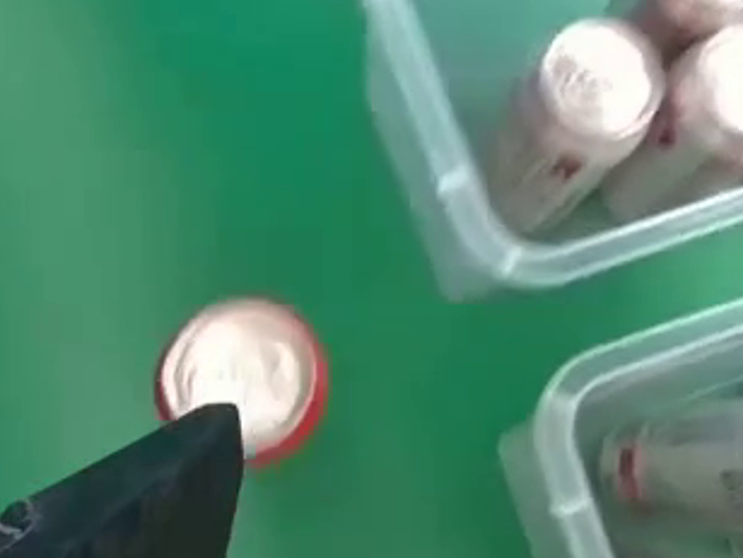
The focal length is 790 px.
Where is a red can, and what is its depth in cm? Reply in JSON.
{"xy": [240, 370], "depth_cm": 29.2}
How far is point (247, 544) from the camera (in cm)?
39.2
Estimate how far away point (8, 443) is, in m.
0.38
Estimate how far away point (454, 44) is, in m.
0.47
